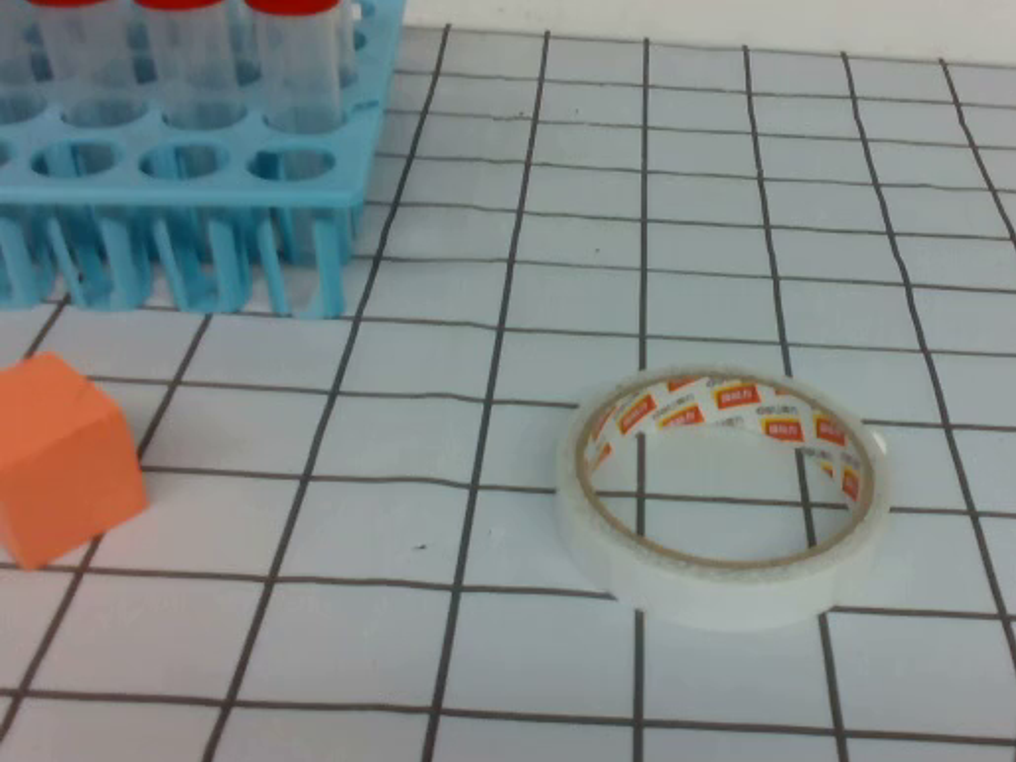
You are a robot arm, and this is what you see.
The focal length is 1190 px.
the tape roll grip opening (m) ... 0.098
